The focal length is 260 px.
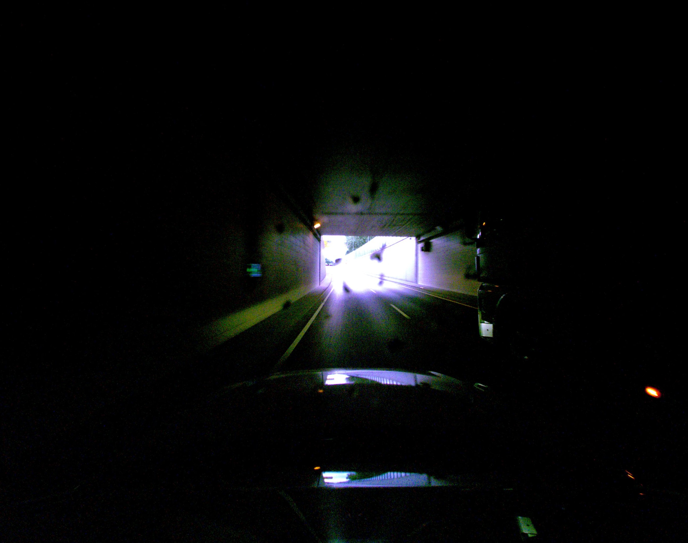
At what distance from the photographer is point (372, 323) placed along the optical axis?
7435mm

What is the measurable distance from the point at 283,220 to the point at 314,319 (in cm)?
375

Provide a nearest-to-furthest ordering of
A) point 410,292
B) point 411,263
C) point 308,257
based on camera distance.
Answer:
point 308,257 → point 410,292 → point 411,263

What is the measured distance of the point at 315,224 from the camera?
17.8 metres

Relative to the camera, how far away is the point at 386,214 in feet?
47.8

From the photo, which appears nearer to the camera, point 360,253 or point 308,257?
point 308,257

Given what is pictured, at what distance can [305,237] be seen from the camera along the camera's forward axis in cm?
1450

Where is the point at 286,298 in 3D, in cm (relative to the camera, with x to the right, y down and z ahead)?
(-240, 106, 982)

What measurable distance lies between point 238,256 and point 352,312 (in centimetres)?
495

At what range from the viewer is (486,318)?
4342 millimetres

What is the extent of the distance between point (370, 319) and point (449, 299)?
257 inches

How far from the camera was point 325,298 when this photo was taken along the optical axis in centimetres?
1409

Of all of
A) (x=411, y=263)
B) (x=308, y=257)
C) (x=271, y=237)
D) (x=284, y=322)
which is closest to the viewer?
(x=284, y=322)

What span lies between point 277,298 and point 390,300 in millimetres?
6285

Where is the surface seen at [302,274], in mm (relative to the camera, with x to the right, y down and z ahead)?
(-2423, 243, 13394)

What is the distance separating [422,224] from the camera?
59.0ft

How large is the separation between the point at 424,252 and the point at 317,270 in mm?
8969

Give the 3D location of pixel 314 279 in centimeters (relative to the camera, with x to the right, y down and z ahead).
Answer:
(-248, 70, 1857)

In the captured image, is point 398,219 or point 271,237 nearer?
point 271,237

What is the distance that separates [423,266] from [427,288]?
414 cm

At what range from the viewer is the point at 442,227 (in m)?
17.6

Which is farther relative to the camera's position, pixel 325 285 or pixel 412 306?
pixel 325 285

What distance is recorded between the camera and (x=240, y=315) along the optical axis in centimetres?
560
